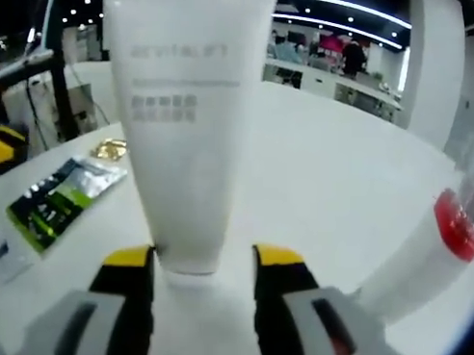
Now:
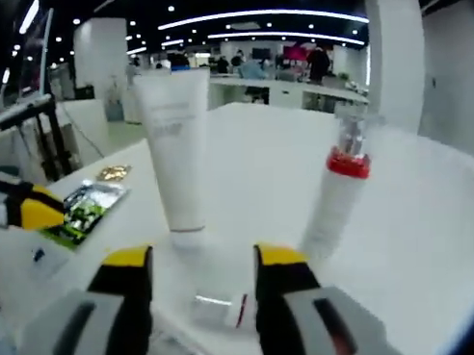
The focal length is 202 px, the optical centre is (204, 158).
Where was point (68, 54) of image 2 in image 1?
[97, 16]
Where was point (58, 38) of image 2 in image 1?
[87, 0]
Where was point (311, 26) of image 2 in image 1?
[351, 19]
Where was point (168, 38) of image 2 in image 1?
hidden
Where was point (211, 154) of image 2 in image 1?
[237, 138]
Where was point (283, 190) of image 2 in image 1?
[323, 206]
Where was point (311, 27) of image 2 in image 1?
[350, 20]
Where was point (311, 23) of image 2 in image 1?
[351, 16]
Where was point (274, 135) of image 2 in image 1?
[311, 126]
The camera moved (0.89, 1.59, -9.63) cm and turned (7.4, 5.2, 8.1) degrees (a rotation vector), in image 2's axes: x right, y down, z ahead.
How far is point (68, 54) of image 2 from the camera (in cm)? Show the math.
Same point in image 1: (97, 16)
Lens distortion: too large to triangulate
Depth by eye ≈ 363.9 cm
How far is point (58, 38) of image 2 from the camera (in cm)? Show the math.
Same point in image 1: (87, 0)
Lens distortion: too large to triangulate
Depth by eye ≈ 342.1 cm
